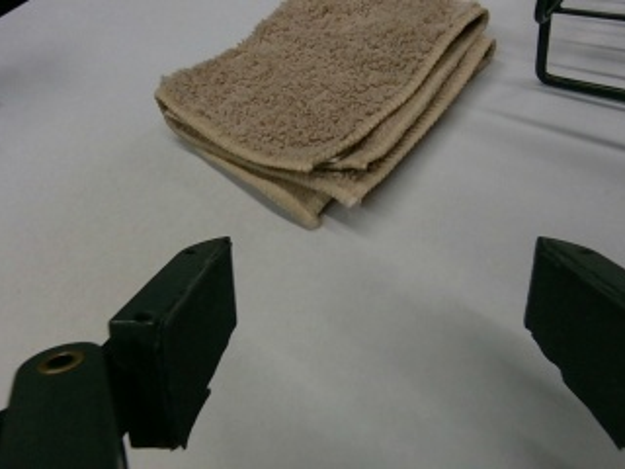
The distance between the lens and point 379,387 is 127mm.
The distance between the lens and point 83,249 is 206mm.
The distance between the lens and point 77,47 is 356mm.
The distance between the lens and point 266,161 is 176mm.
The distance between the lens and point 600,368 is 71mm.
